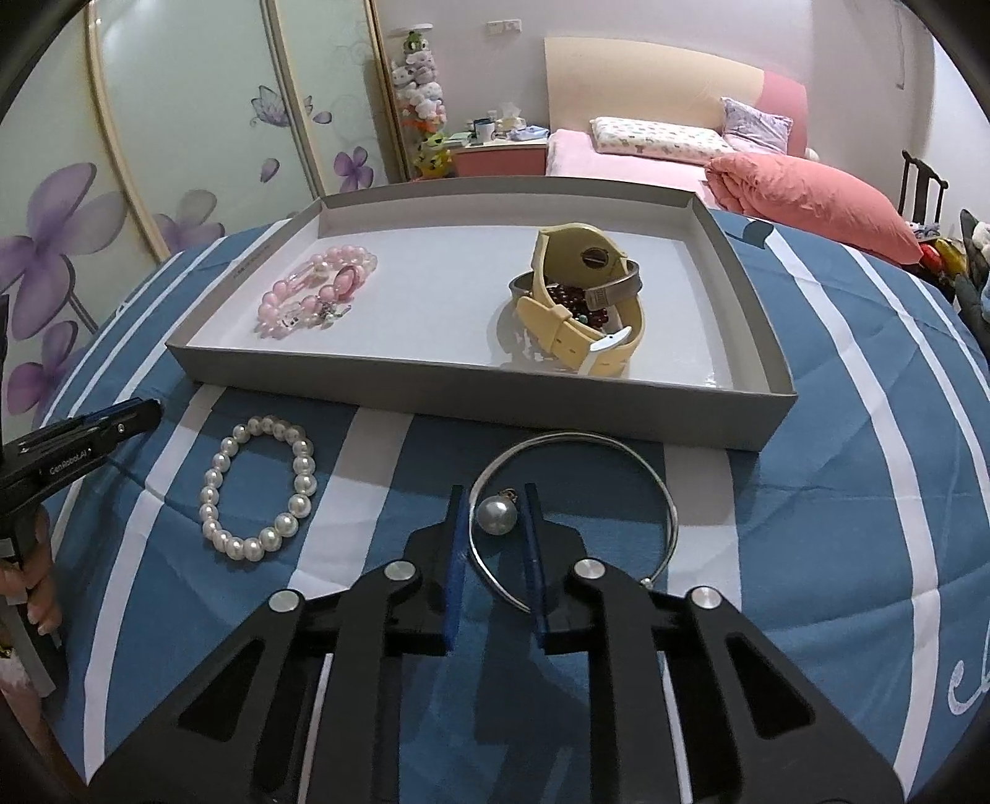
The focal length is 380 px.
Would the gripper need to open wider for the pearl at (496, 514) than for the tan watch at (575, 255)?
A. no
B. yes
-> A
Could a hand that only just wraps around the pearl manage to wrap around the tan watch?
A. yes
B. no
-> B
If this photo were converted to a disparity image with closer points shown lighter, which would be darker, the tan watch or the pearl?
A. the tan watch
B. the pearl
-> A
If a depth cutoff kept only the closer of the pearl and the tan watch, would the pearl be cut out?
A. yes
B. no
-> B
